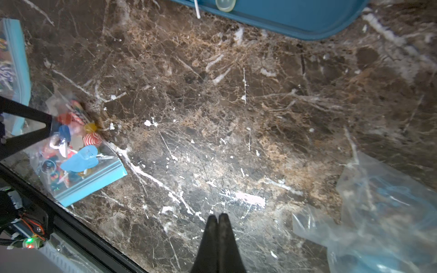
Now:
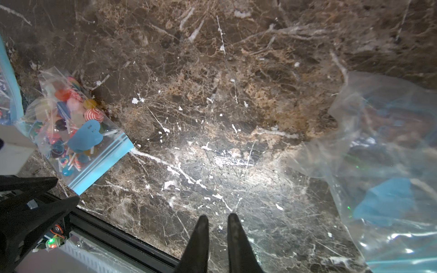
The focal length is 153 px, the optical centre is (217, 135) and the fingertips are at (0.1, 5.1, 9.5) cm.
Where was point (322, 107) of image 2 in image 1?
[329, 173]
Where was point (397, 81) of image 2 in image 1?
[400, 174]
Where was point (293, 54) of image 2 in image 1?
[309, 120]
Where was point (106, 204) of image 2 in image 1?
[97, 214]
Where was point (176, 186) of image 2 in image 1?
[174, 213]
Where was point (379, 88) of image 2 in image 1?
[384, 175]
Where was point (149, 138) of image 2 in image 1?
[155, 161]
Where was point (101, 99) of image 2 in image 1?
[112, 113]
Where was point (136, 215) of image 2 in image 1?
[127, 232]
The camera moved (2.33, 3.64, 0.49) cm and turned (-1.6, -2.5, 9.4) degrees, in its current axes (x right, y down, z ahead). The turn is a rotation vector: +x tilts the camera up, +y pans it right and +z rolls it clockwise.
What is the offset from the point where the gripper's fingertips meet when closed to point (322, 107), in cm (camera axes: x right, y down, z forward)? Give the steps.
Same point in image 1: (329, 173)
Lens distortion: small, but non-square pixels can throw off triangulation
Depth by eye ≈ 14.2 cm
Right of the camera ≈ 9.7 cm
Down from the camera ≈ -2.4 cm
Offset = (right, down, depth) - fingertips = (9.7, -2.4, 14.2) - (0.1, 5.1, 9.5) = (9.6, -7.5, 4.7) cm
Between the fingers? no
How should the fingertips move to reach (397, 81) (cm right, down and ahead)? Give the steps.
Same point in image 1: (400, 174)
Lens distortion: small, but non-square pixels can throw off triangulation
Depth by eye ≈ 12.3 cm
Right of the camera ≈ 14.5 cm
Down from the camera ≈ -4.1 cm
Offset = (right, down, depth) - fingertips = (14.5, -4.1, 12.3) - (0.1, 5.1, 9.5) = (14.4, -9.2, 2.8) cm
Between the fingers? no
